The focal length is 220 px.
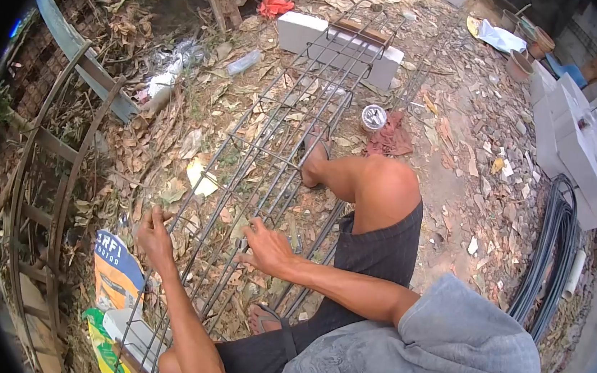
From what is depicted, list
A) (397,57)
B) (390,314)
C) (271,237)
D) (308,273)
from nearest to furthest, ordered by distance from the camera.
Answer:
1. (390,314)
2. (308,273)
3. (271,237)
4. (397,57)

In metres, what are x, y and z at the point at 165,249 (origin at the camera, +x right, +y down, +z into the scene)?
(-0.257, 0.116, 0.357)

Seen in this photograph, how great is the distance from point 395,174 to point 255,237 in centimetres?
30.7

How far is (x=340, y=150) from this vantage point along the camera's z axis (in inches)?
33.06

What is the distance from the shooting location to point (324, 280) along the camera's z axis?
0.391 meters

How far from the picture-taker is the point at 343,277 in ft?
1.282

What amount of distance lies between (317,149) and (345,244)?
42.0cm

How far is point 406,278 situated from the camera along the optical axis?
37.6 centimetres

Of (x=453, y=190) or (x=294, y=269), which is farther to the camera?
(x=453, y=190)

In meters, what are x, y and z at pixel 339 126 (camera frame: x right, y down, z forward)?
(0.162, -0.238, 0.848)

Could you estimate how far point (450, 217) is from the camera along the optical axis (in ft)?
2.411

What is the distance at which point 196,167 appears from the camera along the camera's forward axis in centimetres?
83.3

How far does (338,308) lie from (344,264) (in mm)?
118

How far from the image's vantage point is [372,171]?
359 millimetres

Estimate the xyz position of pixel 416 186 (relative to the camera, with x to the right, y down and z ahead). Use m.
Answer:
(0.196, -0.001, 0.331)

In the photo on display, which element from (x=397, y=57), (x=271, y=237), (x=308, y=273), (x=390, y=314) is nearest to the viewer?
(x=390, y=314)

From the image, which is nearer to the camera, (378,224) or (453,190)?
(378,224)

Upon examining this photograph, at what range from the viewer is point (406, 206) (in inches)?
12.72

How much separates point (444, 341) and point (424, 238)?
0.672 metres

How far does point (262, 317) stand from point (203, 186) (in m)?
0.537

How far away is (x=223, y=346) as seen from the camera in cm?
40.4

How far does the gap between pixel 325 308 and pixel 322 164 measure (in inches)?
15.73

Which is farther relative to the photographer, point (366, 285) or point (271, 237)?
point (271, 237)
